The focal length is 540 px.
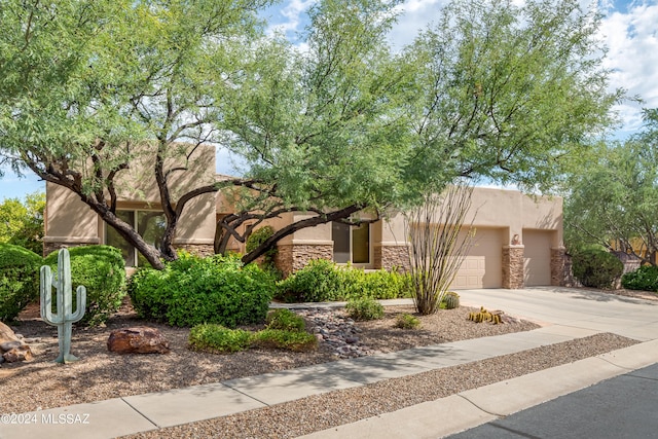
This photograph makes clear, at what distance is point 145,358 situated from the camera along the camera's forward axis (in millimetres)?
7398

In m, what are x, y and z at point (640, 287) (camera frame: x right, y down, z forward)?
(12.14, 2.65, 20.95)

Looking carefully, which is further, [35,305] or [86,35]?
[35,305]

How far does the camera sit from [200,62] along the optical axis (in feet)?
30.3

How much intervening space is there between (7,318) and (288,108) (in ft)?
20.5

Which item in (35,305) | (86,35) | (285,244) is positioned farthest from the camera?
(285,244)

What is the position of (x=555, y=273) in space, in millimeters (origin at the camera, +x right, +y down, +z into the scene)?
(9011, 2166, 21328)

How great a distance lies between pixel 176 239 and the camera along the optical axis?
1427 cm

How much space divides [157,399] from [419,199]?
16.2ft

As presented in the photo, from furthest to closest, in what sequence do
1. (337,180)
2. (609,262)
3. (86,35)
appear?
(609,262)
(337,180)
(86,35)

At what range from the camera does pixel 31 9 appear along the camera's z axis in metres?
6.24

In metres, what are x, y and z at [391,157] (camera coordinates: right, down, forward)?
(0.96, -0.95, 8.27)

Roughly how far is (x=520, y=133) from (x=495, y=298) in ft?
28.6

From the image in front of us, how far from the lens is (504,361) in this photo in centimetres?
817

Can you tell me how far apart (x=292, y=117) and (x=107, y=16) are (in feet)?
9.38

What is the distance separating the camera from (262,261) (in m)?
16.4

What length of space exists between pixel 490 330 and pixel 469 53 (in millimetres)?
5431

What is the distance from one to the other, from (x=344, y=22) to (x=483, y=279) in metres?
13.0

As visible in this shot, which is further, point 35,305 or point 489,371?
point 35,305

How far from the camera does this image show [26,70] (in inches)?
247

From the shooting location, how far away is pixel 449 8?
10016 mm

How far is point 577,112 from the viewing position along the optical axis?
30.6ft

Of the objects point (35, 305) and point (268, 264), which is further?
point (268, 264)
